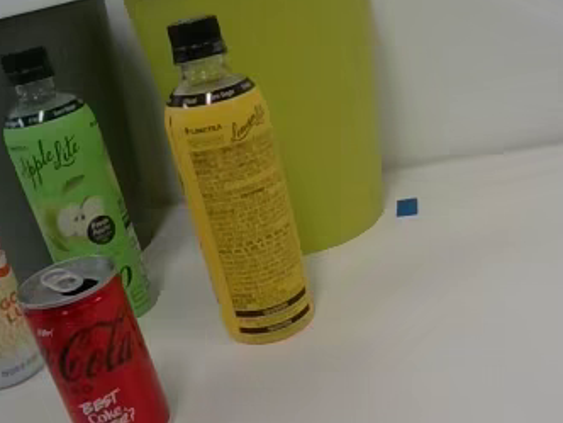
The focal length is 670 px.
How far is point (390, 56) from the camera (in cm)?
64.8
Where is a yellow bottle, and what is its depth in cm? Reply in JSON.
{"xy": [221, 140], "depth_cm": 38.2}
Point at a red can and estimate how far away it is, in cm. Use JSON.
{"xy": [85, 328], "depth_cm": 33.6}
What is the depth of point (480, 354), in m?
0.40
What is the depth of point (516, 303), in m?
0.43
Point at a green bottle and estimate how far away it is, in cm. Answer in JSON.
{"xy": [60, 155], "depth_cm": 45.0}
